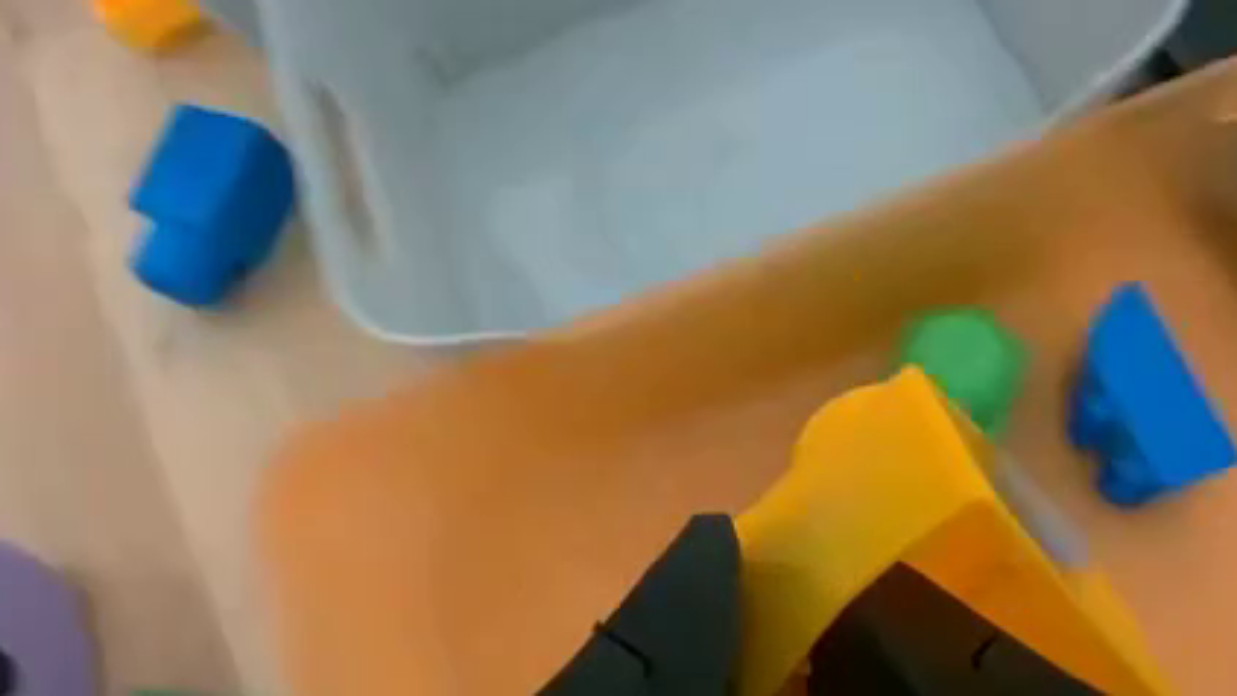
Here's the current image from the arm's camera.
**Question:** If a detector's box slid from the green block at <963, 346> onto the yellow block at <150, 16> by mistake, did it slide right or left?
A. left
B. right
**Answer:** A.

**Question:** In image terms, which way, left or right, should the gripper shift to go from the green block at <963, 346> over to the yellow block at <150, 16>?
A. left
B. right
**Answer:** A.

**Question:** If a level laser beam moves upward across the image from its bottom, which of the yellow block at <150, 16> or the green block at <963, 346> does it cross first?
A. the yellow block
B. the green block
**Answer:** B.

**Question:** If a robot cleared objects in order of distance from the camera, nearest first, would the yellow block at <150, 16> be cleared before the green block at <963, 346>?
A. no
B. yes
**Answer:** A.

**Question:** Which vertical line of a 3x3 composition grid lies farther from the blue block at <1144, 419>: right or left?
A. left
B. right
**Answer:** A.

